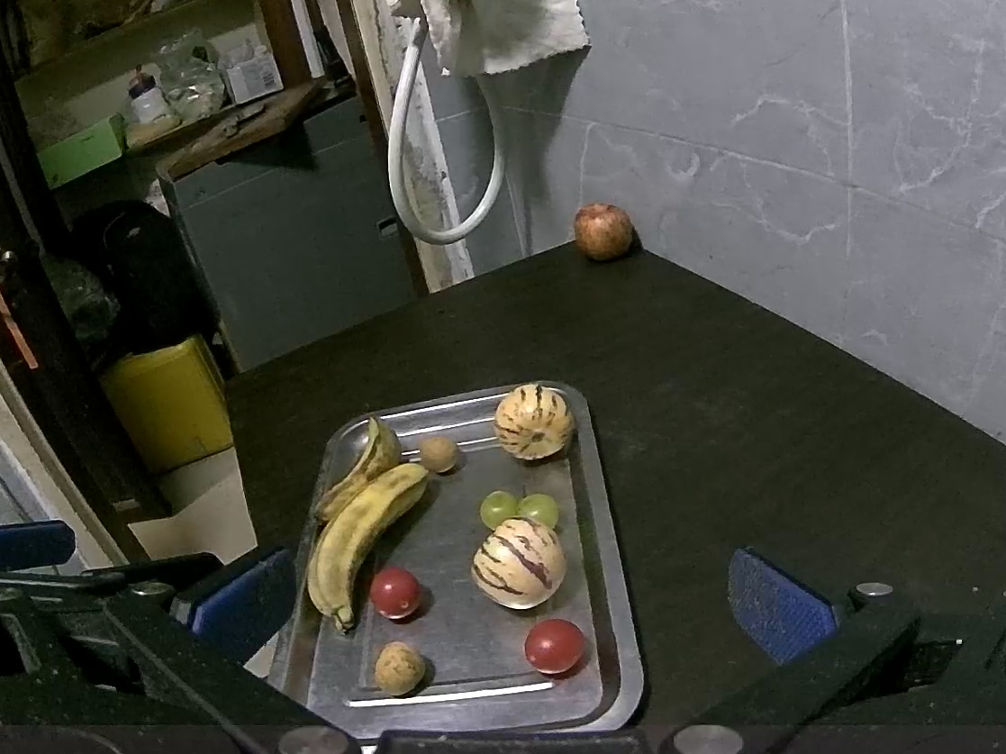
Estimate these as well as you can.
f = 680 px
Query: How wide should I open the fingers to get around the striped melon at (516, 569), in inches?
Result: 1.8 in
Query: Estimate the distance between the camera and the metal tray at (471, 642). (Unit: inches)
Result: 14.5 in
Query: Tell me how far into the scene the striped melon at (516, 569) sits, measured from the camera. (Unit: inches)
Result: 13.9 in
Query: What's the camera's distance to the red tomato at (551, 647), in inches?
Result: 13.0 in
